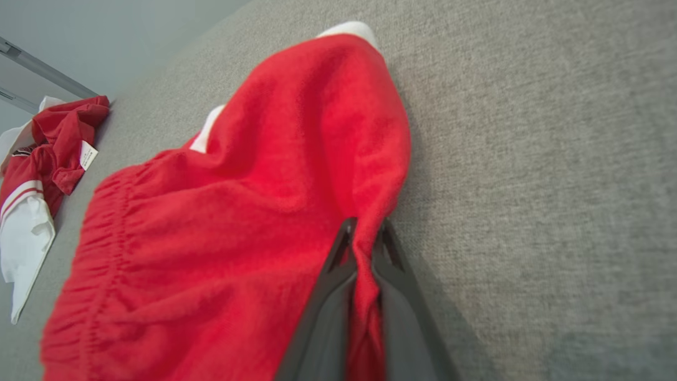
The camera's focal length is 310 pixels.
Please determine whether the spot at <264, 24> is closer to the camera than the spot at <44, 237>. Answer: Yes
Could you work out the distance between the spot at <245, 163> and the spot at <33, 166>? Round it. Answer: 13 inches
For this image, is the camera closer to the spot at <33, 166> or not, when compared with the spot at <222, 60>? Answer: No
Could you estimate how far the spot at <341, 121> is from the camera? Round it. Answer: 5 inches
